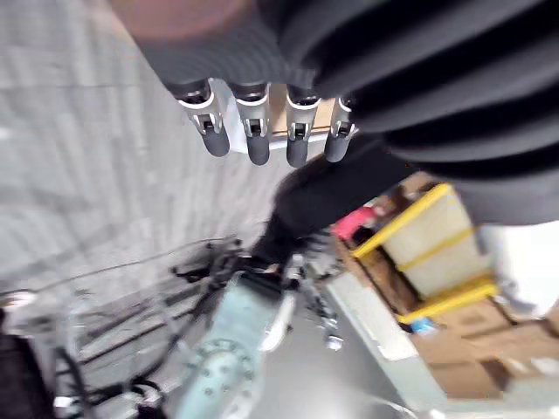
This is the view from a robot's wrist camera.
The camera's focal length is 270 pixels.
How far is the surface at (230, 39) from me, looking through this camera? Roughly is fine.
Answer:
Approximately 3 inches
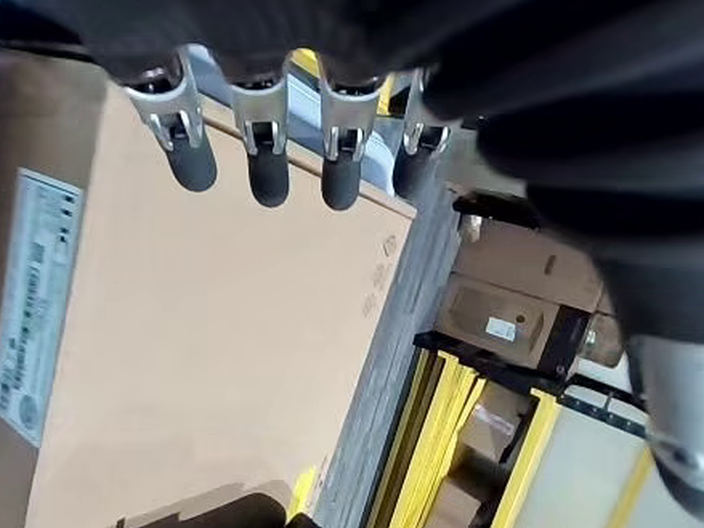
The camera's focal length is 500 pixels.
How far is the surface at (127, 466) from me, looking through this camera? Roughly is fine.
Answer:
Approximately 10 inches
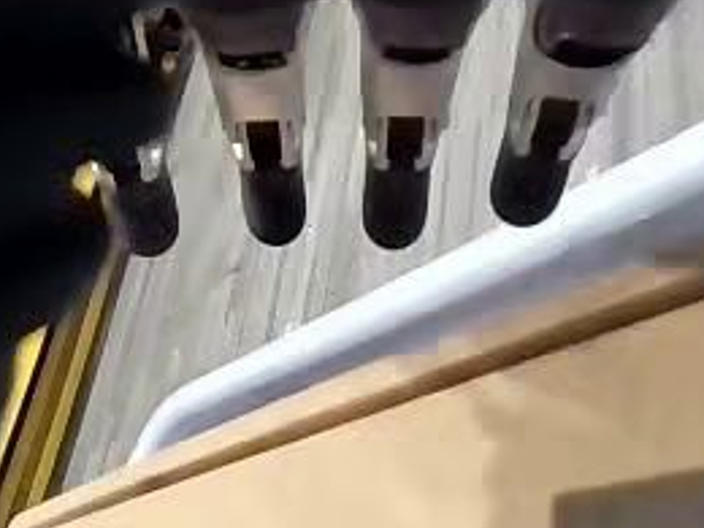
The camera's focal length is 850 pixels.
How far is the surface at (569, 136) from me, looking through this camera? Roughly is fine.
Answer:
Approximately 6 inches
